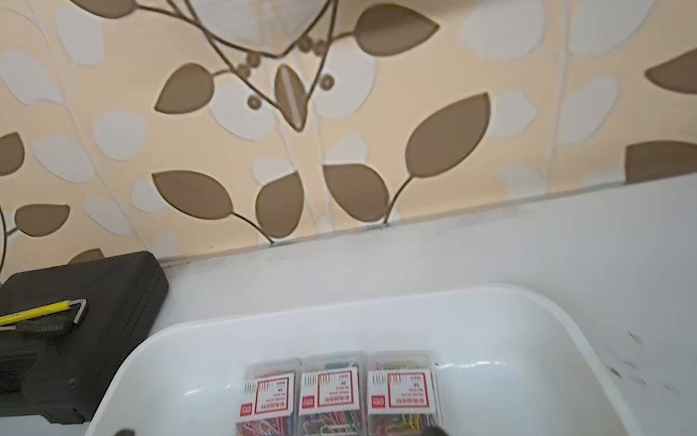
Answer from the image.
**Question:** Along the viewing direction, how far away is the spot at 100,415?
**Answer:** 308 millimeters.

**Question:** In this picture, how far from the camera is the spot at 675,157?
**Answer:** 538 millimeters.

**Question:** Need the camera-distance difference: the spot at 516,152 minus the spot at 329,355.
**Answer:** 157 millimeters.

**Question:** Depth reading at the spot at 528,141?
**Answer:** 526 millimeters.

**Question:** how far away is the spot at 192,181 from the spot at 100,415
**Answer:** 308 millimeters.

